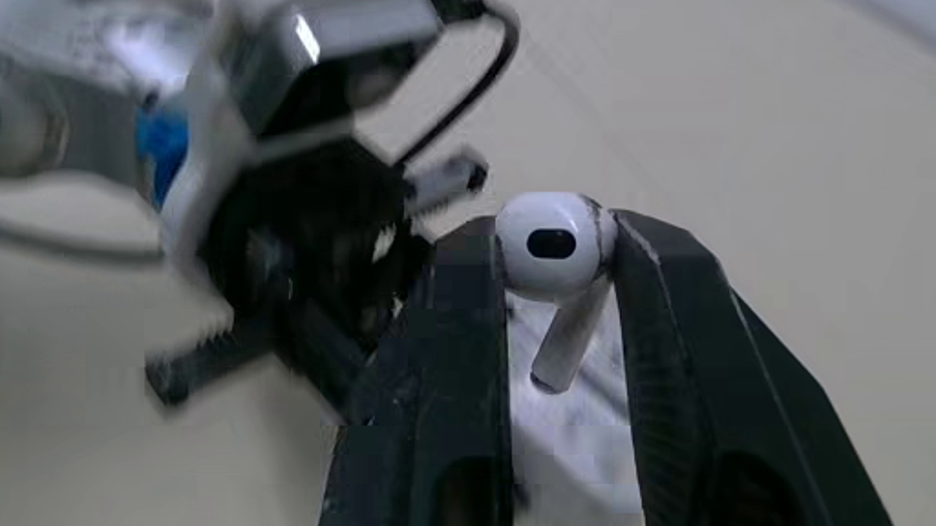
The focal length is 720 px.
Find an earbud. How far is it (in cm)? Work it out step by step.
Location: (558, 236)
Edge pixels: (555, 192), (555, 300)
Size in pixels = 300 - 192 = 108 px
Physical size: about 1.5 cm
Depth = focal length * physical size / size in pixels = 720 * 1.5 / 108 = 10.0 cm
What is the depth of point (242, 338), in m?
0.187
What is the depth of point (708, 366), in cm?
6.7
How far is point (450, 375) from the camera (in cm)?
6.6
